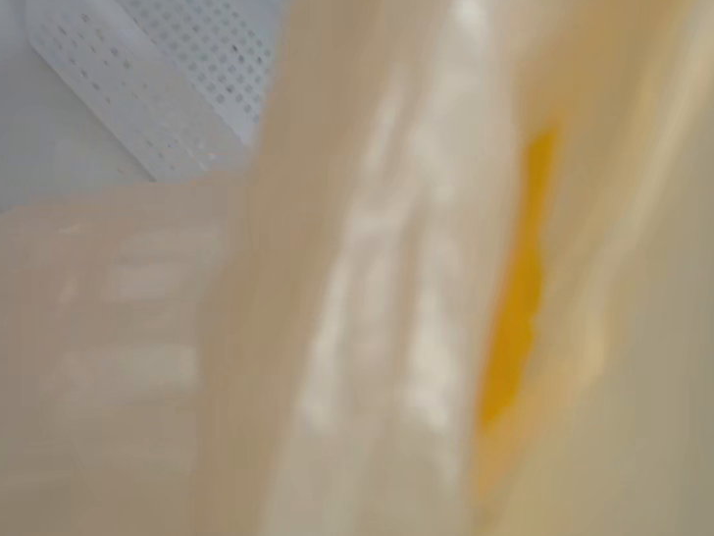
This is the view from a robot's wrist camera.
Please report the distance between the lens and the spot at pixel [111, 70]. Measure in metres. ~0.363 metres
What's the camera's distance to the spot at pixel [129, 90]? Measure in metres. ~0.368 metres
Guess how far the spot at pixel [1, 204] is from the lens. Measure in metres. ~0.332 metres
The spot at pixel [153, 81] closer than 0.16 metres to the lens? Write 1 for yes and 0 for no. 0
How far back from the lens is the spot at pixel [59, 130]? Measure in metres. ~0.375 metres
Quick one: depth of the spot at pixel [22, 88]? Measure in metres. ~0.367 metres
